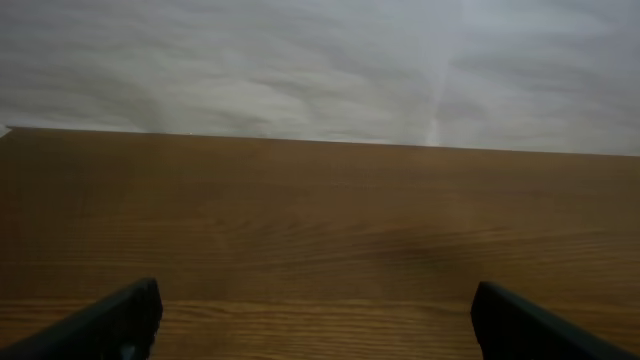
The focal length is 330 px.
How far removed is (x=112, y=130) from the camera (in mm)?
618

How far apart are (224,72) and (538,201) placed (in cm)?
55.9

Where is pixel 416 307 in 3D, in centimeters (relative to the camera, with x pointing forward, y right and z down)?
(31.3, 10.1, 12.3)

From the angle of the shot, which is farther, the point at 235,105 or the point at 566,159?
the point at 566,159

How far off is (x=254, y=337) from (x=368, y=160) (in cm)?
38.5

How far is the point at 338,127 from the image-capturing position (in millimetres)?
637

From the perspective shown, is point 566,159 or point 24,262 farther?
point 566,159

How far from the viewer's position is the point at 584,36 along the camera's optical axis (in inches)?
22.08

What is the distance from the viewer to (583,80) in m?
0.60

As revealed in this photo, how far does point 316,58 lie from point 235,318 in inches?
17.47

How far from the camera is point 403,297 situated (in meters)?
0.32

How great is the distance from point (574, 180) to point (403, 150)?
0.982ft

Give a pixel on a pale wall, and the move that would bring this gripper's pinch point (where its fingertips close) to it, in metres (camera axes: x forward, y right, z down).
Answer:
(320,60), offset (0.474, 0.013, -0.248)

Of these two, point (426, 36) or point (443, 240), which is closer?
point (443, 240)

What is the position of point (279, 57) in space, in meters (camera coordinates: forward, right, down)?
(0.564, -0.058, -0.215)

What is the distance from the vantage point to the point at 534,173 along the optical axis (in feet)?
1.91

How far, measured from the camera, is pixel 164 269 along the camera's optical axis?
0.34 metres

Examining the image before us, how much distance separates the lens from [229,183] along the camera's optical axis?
19.23 inches
